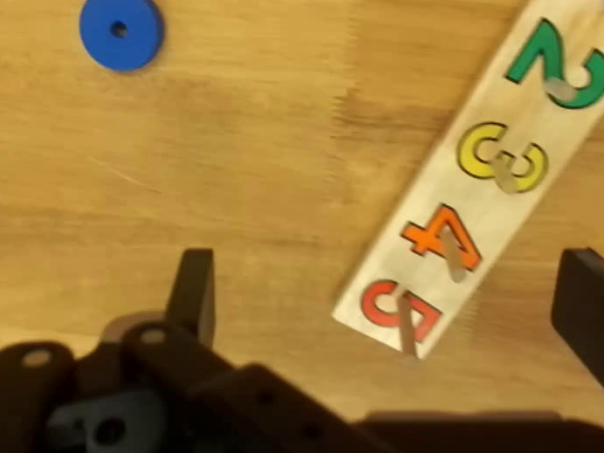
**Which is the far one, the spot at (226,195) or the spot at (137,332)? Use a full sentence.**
Between the spot at (226,195) and the spot at (137,332), the more distant from the lens is the spot at (226,195).

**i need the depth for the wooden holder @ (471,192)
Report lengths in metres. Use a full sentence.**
From the viewpoint of this photo, the wooden holder @ (471,192) is 0.307 meters away.

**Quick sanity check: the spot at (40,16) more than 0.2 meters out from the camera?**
Yes.

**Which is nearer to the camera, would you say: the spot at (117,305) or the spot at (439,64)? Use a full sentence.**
Looking at the spot at (117,305) and the spot at (439,64), what sits nearer the lens is the spot at (439,64).

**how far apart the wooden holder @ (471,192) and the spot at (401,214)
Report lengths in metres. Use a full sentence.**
In the real scene, the wooden holder @ (471,192) and the spot at (401,214) are separated by 0.034 meters, point to point.

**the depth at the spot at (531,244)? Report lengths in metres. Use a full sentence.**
The distance between the lens and the spot at (531,244) is 0.321 meters.

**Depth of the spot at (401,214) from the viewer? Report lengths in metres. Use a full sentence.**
The distance between the camera and the spot at (401,214) comes out to 0.315 meters.

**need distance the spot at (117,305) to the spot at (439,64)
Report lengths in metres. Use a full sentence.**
A straight line from the spot at (117,305) to the spot at (439,64) would be 0.212 meters long.

